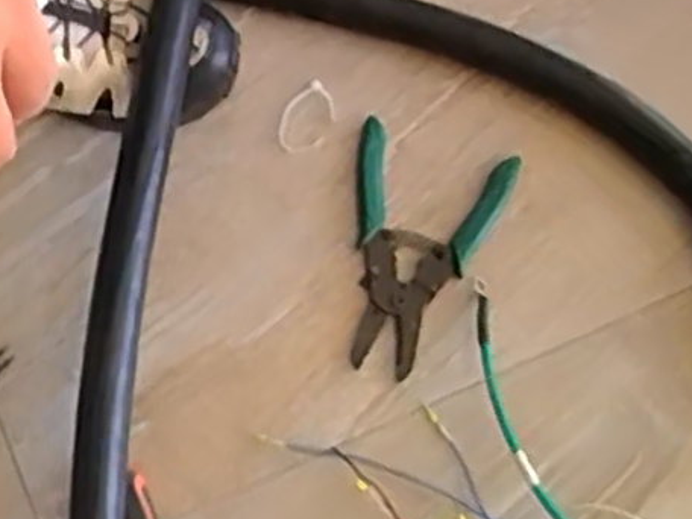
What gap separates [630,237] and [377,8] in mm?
229

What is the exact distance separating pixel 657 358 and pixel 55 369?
0.379 metres

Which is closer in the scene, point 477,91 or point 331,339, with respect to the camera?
point 331,339

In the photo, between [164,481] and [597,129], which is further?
[597,129]

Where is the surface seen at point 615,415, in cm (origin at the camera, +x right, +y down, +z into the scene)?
(16.7, 9.7, 68.6)

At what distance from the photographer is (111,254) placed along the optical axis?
60.4 centimetres

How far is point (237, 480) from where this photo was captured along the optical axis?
639 millimetres

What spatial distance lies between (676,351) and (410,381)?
17.0cm

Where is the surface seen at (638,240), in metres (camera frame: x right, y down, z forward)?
(0.188, -0.012, 0.714)

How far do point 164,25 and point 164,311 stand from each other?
0.595 feet

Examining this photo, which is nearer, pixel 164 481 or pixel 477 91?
pixel 164 481

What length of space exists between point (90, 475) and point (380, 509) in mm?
173

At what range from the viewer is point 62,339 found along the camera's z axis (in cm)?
64.9

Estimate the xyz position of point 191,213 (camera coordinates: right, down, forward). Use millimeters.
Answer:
(-99, -30, 675)

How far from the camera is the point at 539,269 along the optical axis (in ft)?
2.330

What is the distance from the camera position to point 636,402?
0.689m

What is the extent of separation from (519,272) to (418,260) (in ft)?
0.231

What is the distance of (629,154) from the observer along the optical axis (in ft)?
2.378

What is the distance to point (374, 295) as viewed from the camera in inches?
26.83

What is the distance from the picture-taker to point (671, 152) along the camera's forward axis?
71.3 centimetres

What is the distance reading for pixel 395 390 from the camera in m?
0.669
